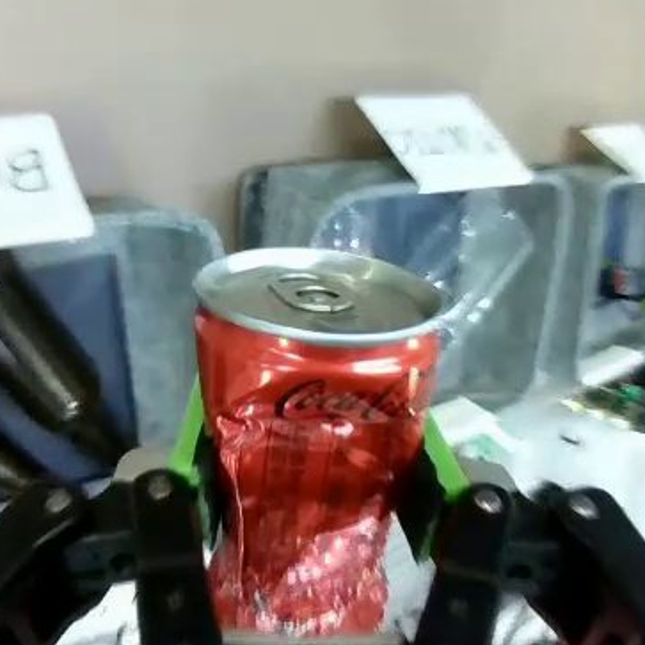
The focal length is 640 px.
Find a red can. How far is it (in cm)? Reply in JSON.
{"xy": [308, 427], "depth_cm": 11.7}
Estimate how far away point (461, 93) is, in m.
0.492
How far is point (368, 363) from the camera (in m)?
0.115
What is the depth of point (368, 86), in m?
0.436
